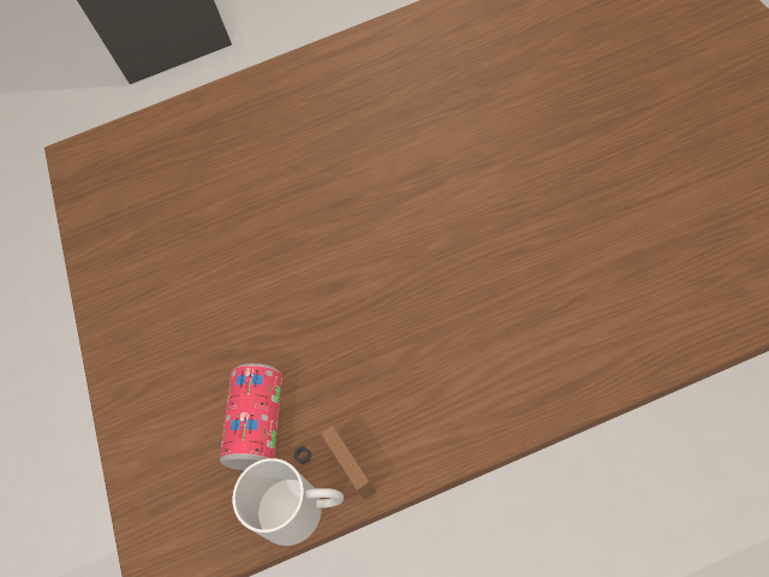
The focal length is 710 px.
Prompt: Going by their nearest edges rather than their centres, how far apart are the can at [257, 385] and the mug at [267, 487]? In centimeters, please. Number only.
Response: 1.2

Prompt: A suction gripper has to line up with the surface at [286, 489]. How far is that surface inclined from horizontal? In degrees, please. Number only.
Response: 0

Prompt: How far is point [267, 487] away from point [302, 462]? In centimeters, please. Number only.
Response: 5.2

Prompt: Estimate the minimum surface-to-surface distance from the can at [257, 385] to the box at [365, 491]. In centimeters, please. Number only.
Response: 6.2

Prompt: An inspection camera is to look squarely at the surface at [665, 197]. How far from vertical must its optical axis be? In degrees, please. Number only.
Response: 0

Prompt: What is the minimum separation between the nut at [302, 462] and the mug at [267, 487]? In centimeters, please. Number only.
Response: 1.7

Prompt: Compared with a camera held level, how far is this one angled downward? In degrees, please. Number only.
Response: 61

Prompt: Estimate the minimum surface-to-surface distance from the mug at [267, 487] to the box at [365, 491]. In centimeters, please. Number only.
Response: 1.6

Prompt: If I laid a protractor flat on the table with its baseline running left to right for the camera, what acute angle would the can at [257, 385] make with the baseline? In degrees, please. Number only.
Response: 89

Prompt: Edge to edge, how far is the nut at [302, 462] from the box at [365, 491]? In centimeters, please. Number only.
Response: 2.4

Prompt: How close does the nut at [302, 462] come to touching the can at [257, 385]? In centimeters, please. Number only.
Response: 2.4

